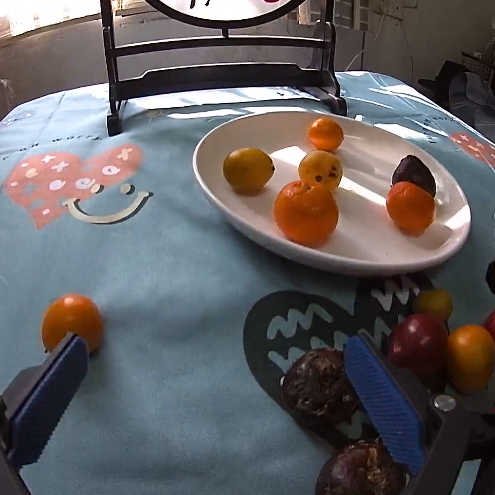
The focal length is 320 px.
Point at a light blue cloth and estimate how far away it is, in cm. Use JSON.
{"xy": [173, 476], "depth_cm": 12.1}
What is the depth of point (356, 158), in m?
0.32
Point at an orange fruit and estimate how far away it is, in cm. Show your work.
Position in the image: (306, 213)
Opposite edges: (274, 202), (337, 223)
Size in pixels = √((337 - 274)² + (223 - 202)²) = 66 px
Physical size ≈ 4.6 cm
Depth = focal length · physical size / size in pixels = 320 · 4.6 / 66 = 22.3 cm
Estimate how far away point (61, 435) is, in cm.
13.1
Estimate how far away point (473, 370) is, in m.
0.12
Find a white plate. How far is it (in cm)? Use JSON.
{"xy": [364, 245], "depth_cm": 22.2}
